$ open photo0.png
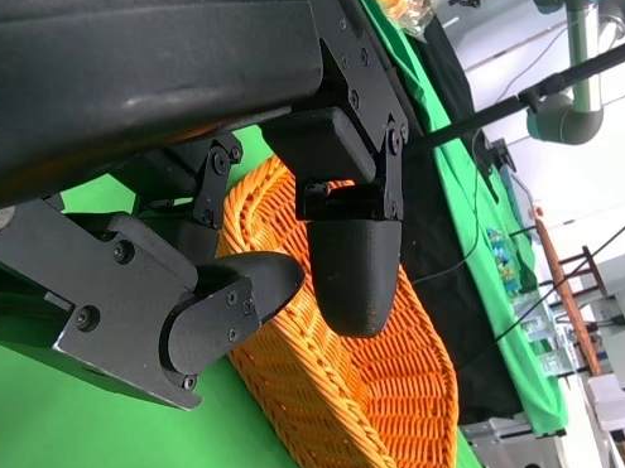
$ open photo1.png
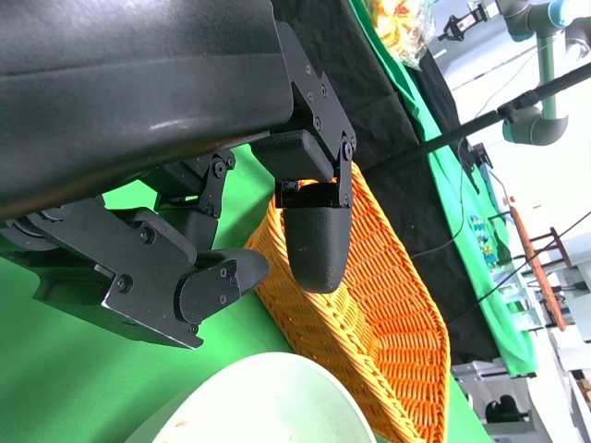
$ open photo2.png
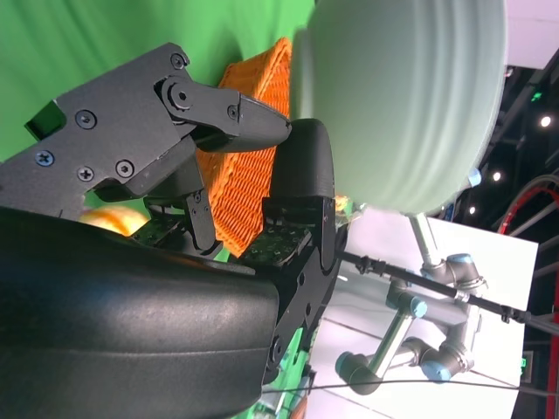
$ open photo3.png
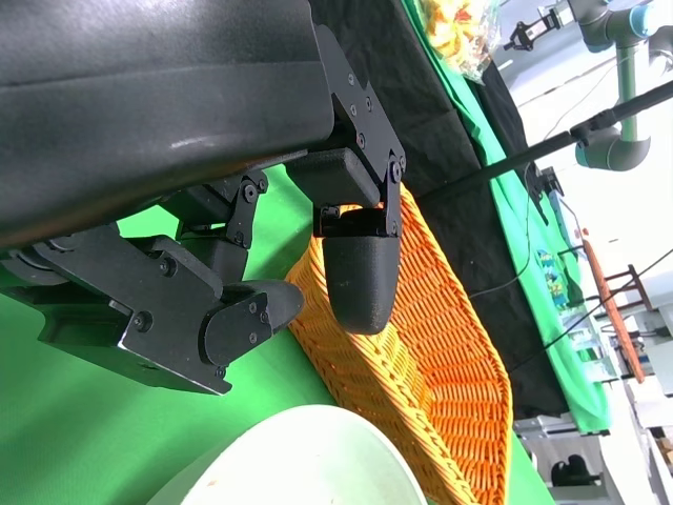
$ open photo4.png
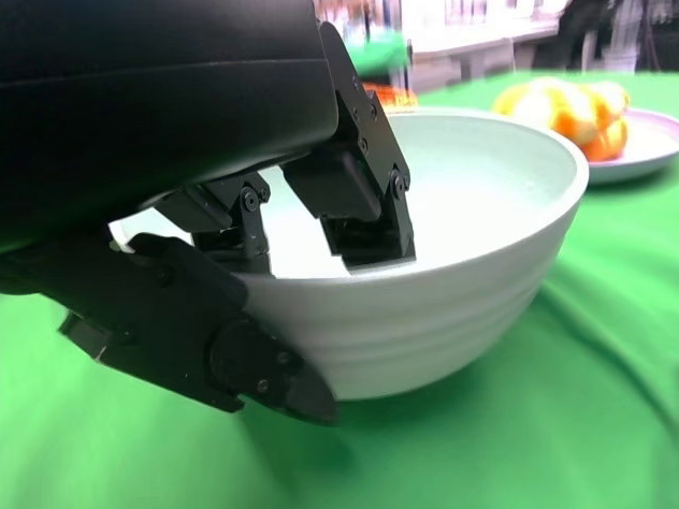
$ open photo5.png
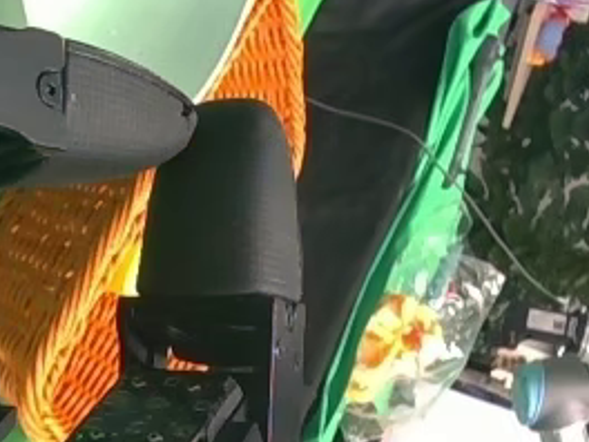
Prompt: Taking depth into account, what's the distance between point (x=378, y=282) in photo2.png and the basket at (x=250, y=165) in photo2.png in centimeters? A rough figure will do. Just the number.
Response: 126

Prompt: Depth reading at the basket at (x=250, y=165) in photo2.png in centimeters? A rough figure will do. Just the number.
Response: 57

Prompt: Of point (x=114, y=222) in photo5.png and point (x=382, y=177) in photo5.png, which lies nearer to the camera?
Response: point (x=114, y=222) in photo5.png

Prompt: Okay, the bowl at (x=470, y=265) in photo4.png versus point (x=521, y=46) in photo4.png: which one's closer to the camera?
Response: bowl at (x=470, y=265) in photo4.png

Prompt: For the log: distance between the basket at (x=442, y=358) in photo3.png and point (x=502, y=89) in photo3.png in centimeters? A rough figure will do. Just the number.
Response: 96

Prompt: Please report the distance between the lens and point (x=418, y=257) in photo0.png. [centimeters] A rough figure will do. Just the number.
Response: 91

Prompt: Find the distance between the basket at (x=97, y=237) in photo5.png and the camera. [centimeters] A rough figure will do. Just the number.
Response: 37

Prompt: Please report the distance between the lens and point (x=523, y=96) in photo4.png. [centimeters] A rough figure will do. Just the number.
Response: 35

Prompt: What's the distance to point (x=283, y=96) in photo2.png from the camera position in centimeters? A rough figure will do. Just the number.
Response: 57

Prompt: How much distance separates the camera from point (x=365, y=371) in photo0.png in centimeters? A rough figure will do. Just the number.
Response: 49

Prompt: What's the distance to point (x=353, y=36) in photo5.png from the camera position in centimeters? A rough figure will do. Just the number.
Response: 124

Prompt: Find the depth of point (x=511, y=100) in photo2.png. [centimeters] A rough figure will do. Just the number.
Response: 567

